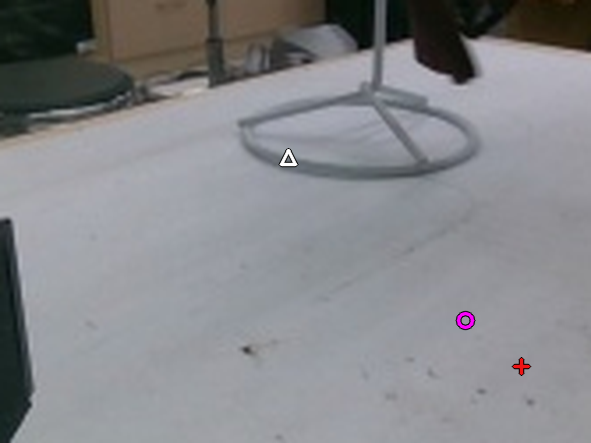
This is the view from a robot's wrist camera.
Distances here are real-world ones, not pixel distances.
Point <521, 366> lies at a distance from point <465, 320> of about 1.2 in.
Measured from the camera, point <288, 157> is 16.0 in away.
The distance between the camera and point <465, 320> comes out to 10.6 in.
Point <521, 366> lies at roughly 9.6 in from the camera.
